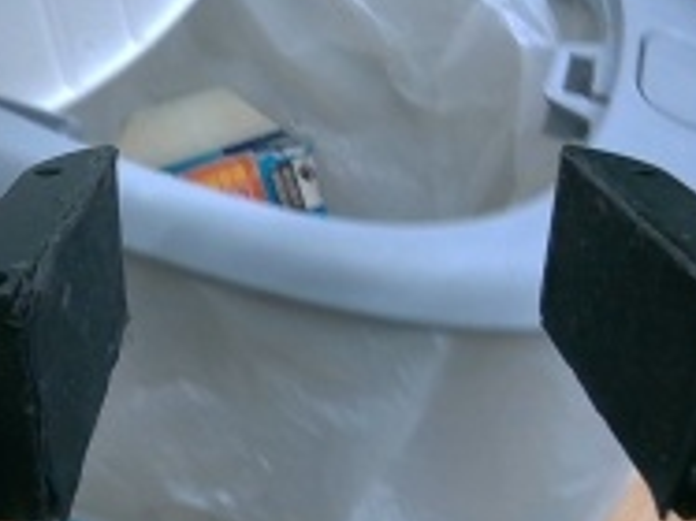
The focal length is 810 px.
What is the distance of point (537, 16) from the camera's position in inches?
9.63

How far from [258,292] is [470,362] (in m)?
0.038

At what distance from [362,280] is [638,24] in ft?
0.386

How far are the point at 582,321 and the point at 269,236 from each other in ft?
0.179

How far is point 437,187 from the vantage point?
0.309m

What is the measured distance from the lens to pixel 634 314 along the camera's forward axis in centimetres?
9.1

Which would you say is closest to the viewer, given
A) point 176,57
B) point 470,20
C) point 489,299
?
point 489,299

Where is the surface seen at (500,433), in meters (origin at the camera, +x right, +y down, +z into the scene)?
(0.027, 0.031, 0.147)

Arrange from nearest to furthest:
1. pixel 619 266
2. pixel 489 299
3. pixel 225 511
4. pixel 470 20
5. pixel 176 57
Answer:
pixel 619 266 → pixel 489 299 → pixel 225 511 → pixel 470 20 → pixel 176 57

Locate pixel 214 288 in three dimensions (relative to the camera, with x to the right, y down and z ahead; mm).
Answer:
(-23, 5, 139)

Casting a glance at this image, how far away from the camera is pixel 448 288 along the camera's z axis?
13.4 centimetres

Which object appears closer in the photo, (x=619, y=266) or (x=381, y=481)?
(x=619, y=266)

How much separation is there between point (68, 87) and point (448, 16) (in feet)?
0.412

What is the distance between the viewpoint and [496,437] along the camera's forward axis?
0.148m

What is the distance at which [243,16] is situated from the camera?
289 mm

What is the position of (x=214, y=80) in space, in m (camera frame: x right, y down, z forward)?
(-0.051, -0.068, 0.300)

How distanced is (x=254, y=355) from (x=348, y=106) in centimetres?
18.2

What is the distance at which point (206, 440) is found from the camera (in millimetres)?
157

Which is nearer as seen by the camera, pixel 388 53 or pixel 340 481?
pixel 340 481

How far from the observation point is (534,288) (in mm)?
138

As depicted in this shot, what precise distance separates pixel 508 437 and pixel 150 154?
18.5 cm

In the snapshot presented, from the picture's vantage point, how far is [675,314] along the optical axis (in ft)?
0.276

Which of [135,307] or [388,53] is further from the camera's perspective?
[388,53]
